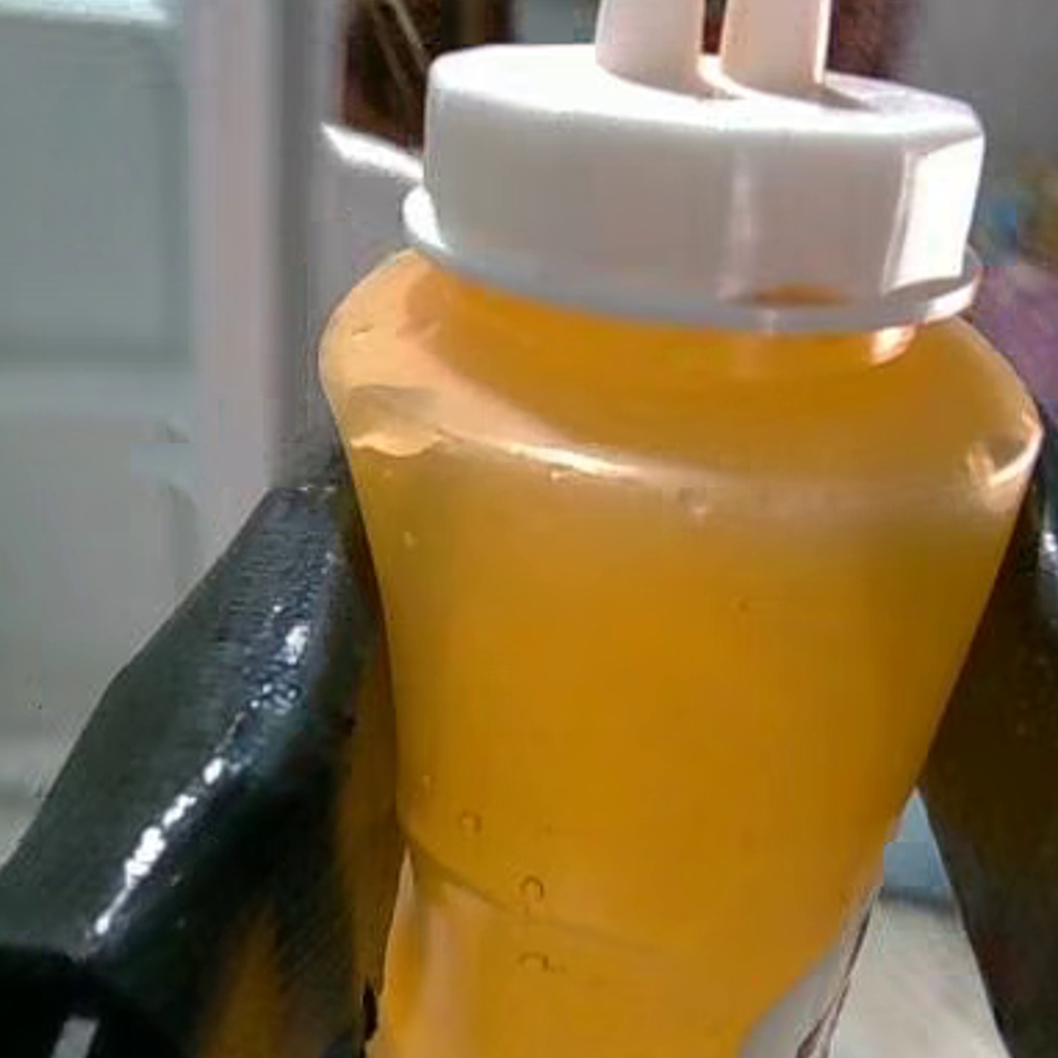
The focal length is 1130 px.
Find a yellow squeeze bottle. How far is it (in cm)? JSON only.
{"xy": [693, 455], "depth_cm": 6.1}
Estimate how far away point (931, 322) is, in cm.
6.8
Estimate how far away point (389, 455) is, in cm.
6.6
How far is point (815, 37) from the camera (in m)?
0.07
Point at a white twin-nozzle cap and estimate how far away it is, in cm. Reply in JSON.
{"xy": [624, 175], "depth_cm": 6.0}
